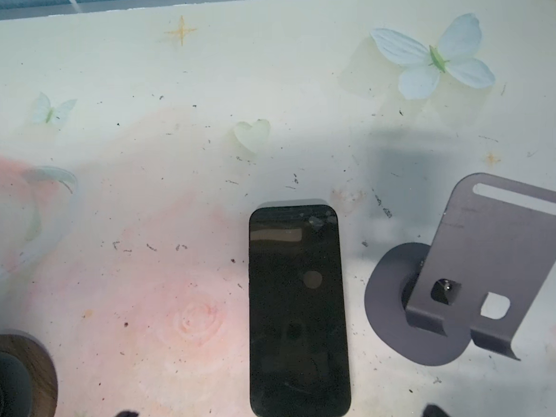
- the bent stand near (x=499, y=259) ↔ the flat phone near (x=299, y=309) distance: 129mm
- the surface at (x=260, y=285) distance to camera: 244mm
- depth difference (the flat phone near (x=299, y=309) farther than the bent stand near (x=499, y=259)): 66mm
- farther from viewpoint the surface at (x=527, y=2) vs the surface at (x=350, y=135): the surface at (x=527, y=2)
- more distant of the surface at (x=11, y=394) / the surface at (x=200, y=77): the surface at (x=200, y=77)
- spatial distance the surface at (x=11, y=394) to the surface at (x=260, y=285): 193mm
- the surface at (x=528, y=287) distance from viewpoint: 170mm
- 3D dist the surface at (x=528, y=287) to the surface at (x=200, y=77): 306mm
